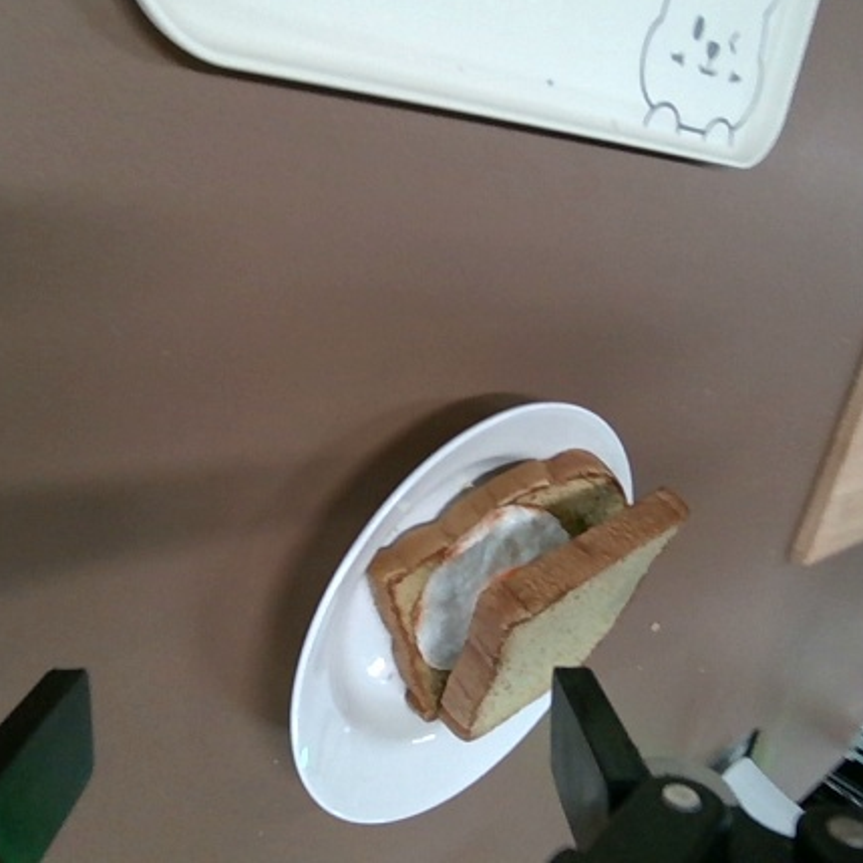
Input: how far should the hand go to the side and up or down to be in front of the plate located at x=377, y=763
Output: 12 mm to the right, then 139 mm down
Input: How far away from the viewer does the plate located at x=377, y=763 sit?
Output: 378 mm
